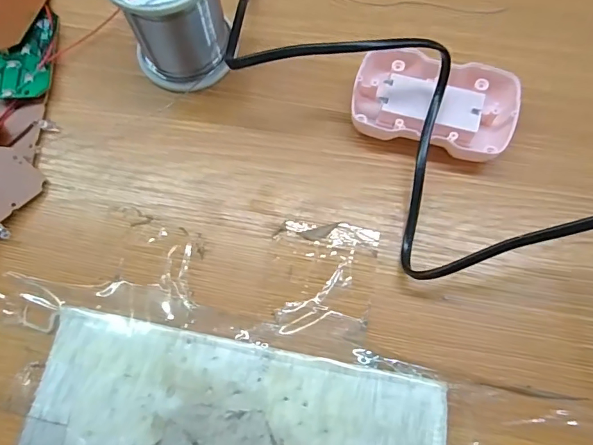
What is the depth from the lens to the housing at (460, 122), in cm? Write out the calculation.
Opposite edges: (353, 85), (517, 122)
Physical span across the view ≈ 9.6 cm
Span in the image = √((517 − 353)² + (122 − 85)²) = 168 px
Focal length ≈ 430 px
Distance from the camera = focal length × physical span / span in the image = 430 × 9.6 / 168 = 24.6 cm
